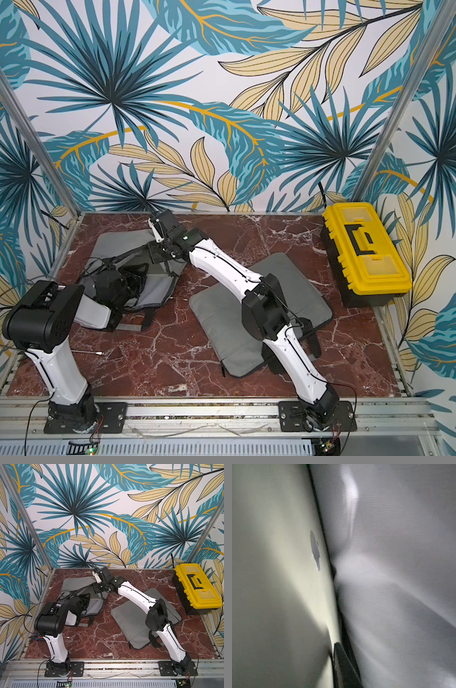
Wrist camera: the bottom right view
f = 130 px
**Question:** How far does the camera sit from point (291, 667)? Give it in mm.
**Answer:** 58 millimetres.

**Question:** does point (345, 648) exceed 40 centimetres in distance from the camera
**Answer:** nope

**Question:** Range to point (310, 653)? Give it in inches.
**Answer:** Roughly 3.0 inches from the viewpoint.

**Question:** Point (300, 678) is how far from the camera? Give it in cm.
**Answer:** Roughly 6.4 centimetres.

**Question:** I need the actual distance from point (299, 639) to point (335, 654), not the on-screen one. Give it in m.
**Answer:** It comes to 0.026 metres.

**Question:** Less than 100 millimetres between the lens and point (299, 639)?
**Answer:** yep

